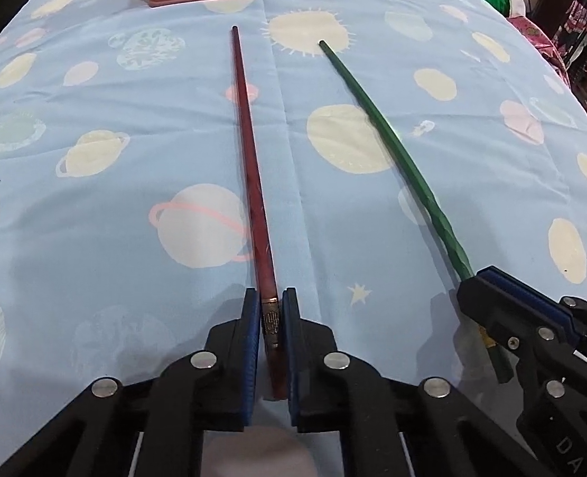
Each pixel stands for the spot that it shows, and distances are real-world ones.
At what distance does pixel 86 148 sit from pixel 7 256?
0.077m

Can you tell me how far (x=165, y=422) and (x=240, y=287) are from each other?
7.8 centimetres

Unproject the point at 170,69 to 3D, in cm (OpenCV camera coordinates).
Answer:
(-8.0, -11.0, 18.1)

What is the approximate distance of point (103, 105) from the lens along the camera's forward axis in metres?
0.165

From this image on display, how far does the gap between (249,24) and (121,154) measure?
0.144 metres

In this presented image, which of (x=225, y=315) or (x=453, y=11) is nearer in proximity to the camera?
(x=225, y=315)

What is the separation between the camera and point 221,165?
0.156m

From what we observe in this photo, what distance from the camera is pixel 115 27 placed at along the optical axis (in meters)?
0.201

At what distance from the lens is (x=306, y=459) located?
4.20 inches

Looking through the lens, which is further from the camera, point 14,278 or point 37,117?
point 37,117

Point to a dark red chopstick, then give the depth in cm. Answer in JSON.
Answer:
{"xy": [249, 144], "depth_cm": 16.1}

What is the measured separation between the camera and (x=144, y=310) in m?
0.124

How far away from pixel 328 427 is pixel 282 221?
0.095 meters

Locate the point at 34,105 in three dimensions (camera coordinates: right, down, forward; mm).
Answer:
(-184, -92, 162)

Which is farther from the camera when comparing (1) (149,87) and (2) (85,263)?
(1) (149,87)

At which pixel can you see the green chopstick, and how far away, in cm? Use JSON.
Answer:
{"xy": [391, 144], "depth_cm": 17.1}

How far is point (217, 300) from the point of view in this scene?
13.0 centimetres

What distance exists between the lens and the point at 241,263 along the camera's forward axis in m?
0.137

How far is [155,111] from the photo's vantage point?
0.166 meters
